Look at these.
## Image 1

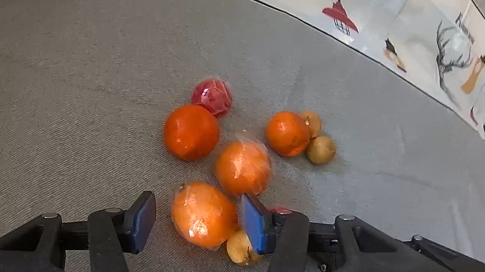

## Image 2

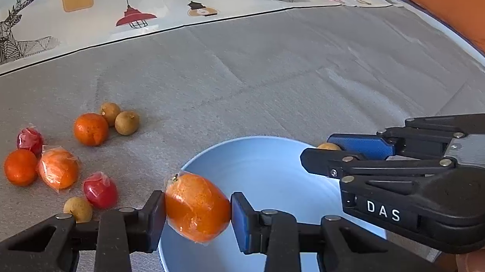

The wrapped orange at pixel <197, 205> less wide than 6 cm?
yes
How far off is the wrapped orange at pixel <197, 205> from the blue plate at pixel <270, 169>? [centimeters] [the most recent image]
16.2 cm
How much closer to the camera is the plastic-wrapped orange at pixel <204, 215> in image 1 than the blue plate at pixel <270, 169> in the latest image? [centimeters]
12.2 cm
